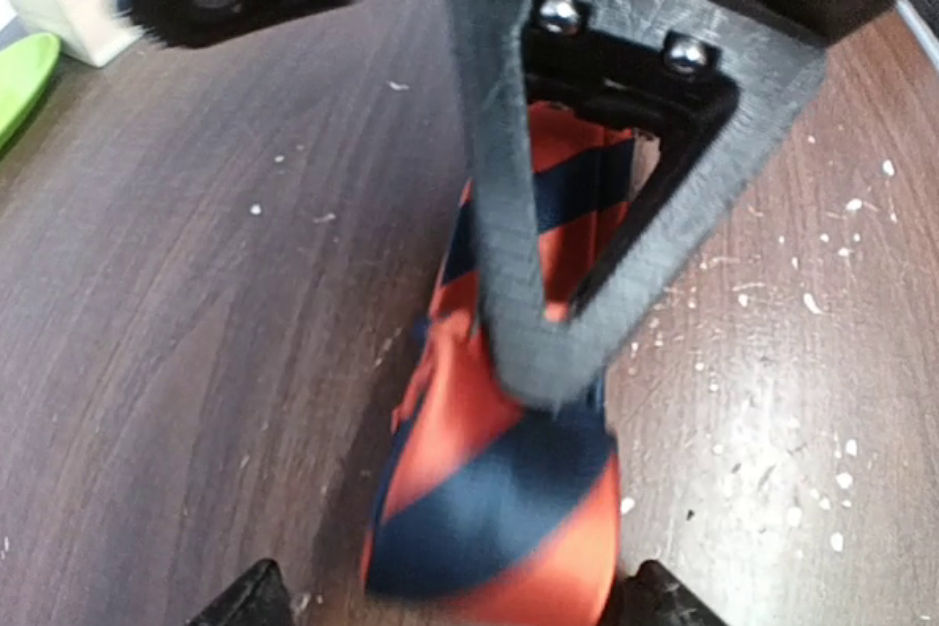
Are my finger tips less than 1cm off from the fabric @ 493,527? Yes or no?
no
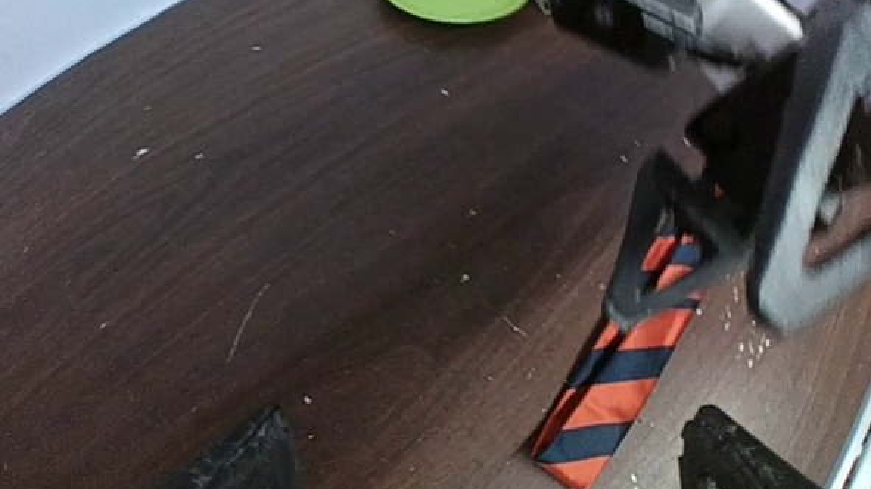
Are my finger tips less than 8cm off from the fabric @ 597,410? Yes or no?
no
